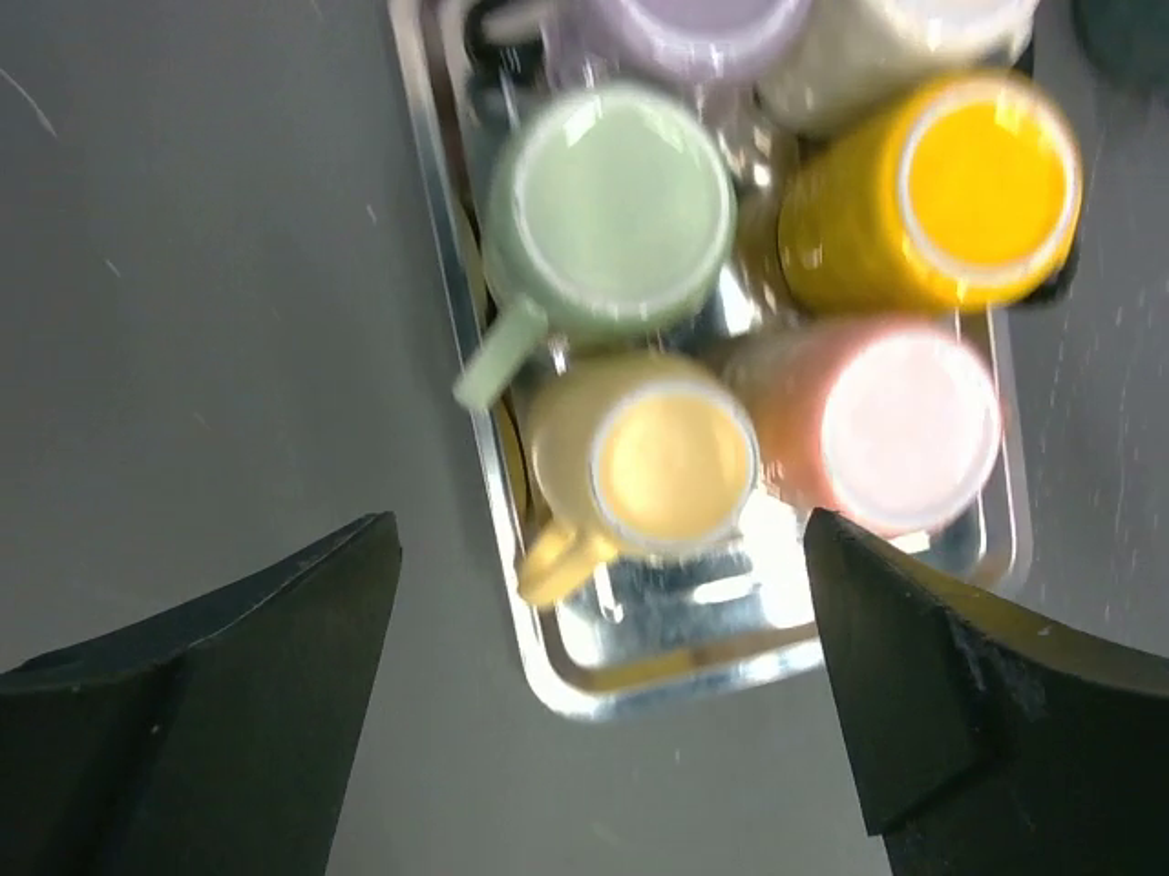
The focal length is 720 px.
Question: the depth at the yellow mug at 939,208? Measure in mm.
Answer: about 249 millimeters

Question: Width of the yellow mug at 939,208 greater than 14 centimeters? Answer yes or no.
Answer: no

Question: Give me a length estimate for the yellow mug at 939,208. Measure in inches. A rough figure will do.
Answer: about 4 inches

